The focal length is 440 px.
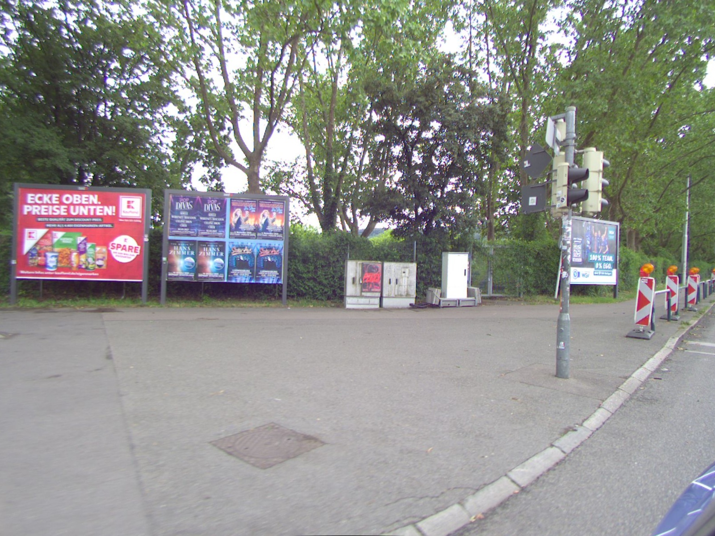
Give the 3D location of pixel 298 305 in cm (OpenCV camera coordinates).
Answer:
(-187, 115, 1409)

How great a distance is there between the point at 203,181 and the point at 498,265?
2837 cm

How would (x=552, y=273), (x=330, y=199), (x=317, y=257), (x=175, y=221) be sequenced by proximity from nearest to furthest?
1. (x=175, y=221)
2. (x=317, y=257)
3. (x=552, y=273)
4. (x=330, y=199)

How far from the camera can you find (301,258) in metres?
15.7

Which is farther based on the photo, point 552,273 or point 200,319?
point 552,273

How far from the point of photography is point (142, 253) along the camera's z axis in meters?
13.4

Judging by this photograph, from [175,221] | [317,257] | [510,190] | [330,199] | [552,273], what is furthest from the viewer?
[510,190]

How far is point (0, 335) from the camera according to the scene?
801 centimetres

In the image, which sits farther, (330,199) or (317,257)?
(330,199)

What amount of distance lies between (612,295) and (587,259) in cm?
406

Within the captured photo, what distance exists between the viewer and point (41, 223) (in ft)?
42.7

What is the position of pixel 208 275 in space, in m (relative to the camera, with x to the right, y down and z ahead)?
(-4.63, 0.22, 13.74)

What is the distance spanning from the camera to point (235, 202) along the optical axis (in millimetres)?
13877

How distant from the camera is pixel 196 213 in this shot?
13.7m

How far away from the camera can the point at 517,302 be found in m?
16.6

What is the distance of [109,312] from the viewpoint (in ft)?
37.5

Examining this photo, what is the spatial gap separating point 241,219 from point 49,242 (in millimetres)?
5616

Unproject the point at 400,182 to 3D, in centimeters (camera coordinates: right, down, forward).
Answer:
(153, -296, 1582)

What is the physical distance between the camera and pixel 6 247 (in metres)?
14.1

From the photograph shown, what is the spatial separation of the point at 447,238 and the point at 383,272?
3592 mm

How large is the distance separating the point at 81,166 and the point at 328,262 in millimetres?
14521

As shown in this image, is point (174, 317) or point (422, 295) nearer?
point (174, 317)

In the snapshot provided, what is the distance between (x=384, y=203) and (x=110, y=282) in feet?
33.3
